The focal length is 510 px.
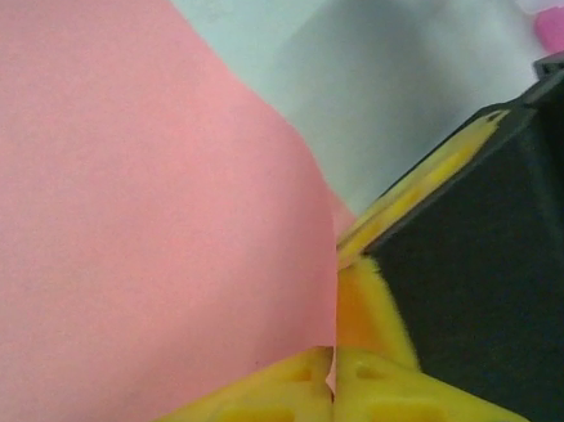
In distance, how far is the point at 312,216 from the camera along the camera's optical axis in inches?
5.11

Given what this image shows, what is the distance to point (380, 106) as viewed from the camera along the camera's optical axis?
142 mm

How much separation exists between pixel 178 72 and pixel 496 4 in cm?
12.1

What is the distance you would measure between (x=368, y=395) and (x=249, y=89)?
7.7cm

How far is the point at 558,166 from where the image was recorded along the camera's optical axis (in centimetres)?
8.0

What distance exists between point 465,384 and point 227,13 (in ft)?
0.313

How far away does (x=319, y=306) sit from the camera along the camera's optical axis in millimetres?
130

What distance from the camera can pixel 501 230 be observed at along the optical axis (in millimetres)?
83

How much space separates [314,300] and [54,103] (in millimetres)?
74

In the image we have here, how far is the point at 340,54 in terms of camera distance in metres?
0.135

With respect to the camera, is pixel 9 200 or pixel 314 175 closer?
pixel 9 200

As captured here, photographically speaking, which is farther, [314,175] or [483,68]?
[483,68]

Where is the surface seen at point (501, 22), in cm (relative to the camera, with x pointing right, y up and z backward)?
(7.8, 6.7, -17.0)

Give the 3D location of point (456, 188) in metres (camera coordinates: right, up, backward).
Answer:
(0.029, 0.004, -0.083)

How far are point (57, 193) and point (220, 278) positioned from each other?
38 millimetres

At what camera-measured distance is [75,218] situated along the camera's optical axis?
103 mm

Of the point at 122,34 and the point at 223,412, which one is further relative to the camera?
the point at 122,34

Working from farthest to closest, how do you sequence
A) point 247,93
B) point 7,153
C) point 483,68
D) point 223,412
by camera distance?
point 483,68, point 247,93, point 7,153, point 223,412

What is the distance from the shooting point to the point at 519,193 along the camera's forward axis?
0.080 m

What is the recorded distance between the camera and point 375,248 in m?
0.090

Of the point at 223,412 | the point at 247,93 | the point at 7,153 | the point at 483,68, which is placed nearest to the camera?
the point at 223,412

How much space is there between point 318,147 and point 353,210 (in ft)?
0.065

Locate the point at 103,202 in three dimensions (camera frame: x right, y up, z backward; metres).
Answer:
(-0.036, 0.002, -0.105)
